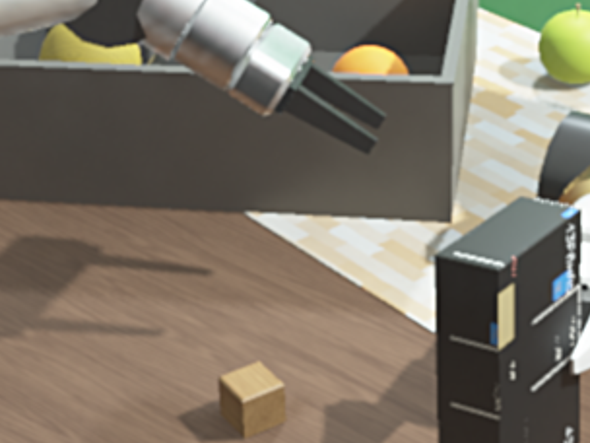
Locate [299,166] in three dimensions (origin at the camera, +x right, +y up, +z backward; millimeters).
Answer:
(4, 42, -1284)

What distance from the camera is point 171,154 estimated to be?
4.256 ft

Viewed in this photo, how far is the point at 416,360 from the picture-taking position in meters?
1.141

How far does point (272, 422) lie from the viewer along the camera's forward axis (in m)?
1.080

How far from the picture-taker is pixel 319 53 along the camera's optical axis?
5.091 feet

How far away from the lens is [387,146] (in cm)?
126.3

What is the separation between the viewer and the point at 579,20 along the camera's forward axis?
145.6 cm

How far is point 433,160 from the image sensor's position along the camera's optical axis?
1263 millimetres

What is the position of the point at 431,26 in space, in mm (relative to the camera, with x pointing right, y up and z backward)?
(125, 177, -1523)

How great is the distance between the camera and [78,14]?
1077mm
